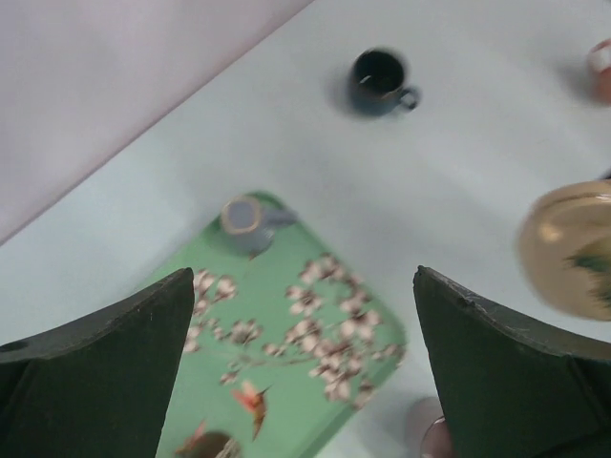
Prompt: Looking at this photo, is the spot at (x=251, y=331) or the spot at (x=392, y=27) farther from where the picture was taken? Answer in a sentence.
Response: The spot at (x=392, y=27) lies farther out.

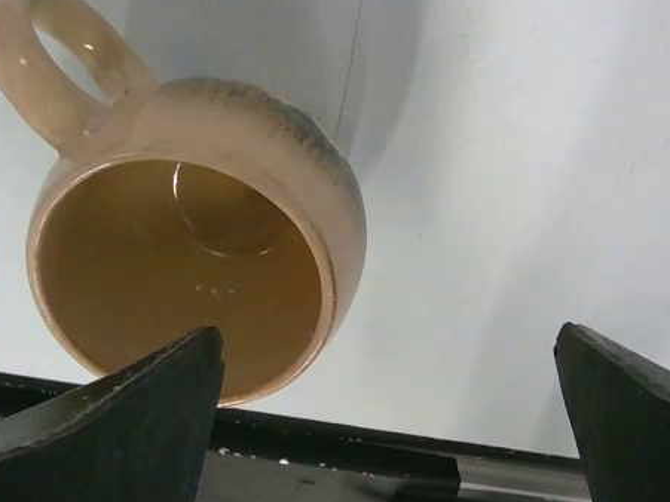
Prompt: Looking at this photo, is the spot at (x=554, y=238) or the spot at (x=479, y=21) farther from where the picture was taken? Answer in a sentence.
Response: The spot at (x=554, y=238) lies farther out.

